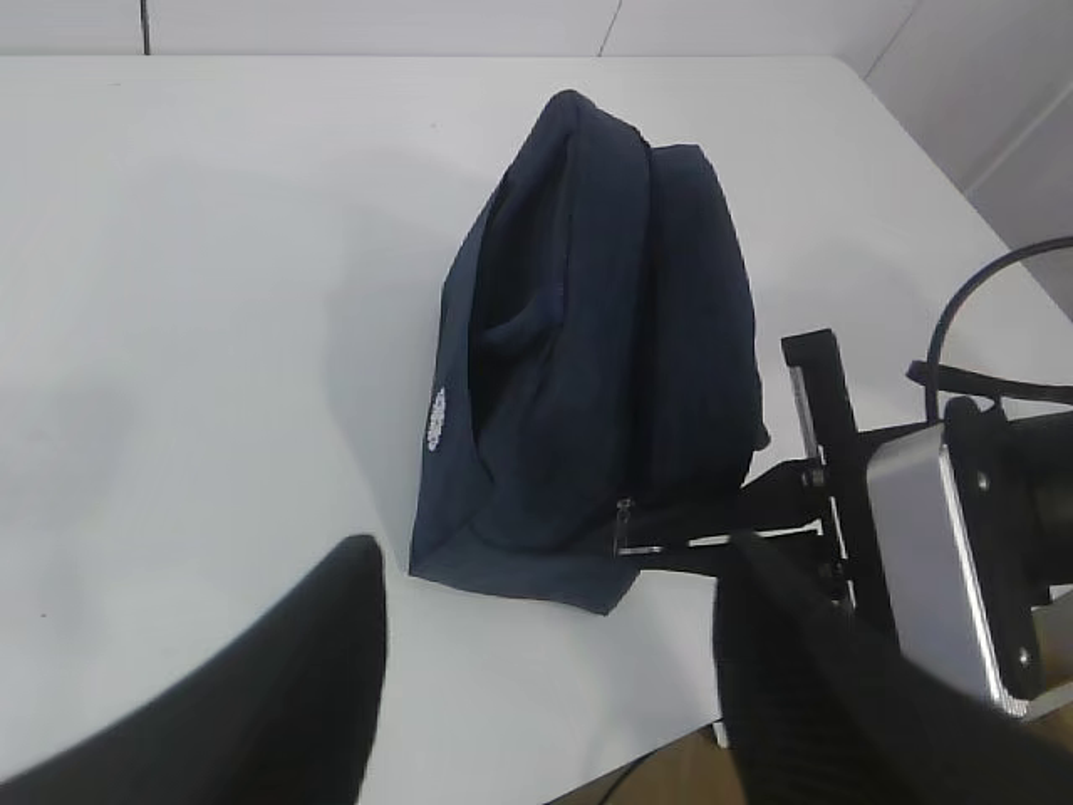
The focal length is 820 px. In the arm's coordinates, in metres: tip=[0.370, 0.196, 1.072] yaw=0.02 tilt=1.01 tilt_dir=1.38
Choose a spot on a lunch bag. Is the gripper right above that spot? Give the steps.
Lunch bag: pixel (587, 371)
Where the gripper would land: below the image
Gap right in the image ≈ 0.053 m
Gap up in the image ≈ 0.129 m
Image right, in the arm's axes = (cos(yaw), sin(yaw)) = (cos(0.02), sin(0.02)) = (1.000, 0.020)
Image up, in the arm's axes = (-sin(yaw), cos(yaw)) = (-0.020, 1.000)
Move = gap right · image right + gap up · image up = 0.053 · (1.000, 0.020) + 0.129 · (-0.020, 1.000) = (0.050, 0.130) m
Target = tip + move = (0.370, 0.196) + (0.050, 0.130) = (0.420, 0.326) m
Length of the move = √(0.050² + 0.130²) = 0.139 m
Lined up (within 0.02 m)? 0.139 ≥ 0.02, so no
